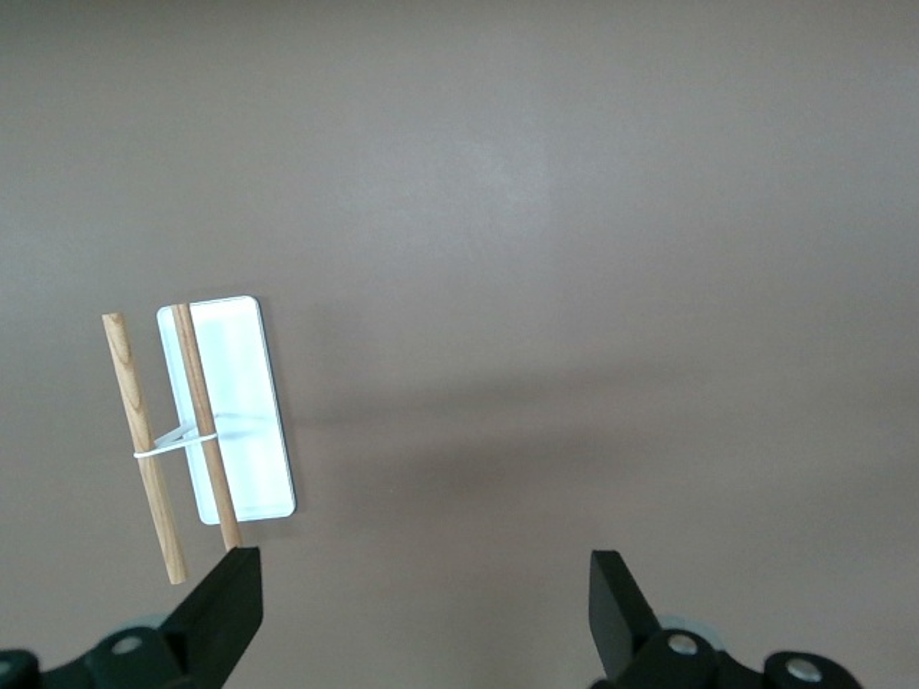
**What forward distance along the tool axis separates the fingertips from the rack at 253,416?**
roughly 0.368 metres

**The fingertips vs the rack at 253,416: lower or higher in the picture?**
lower

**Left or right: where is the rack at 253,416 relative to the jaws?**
left

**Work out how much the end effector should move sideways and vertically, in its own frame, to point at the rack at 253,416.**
0.193 metres left and 0.034 metres down

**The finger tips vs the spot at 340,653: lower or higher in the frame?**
higher

